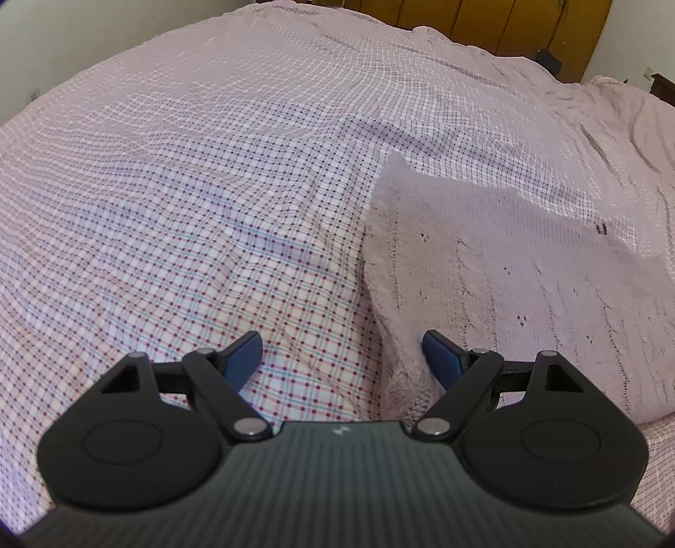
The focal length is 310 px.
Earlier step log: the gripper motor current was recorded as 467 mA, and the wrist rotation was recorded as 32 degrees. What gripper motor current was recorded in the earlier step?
The recorded gripper motor current was 467 mA.
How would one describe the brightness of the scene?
Evenly lit and fairly bright
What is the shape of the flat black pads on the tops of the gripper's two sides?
Rounded, roughly circular
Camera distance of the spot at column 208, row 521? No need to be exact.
0.04 m
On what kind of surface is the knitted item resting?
It is resting on a large, rumpled cloth with a small checked pattern, which appears to cover a bed.
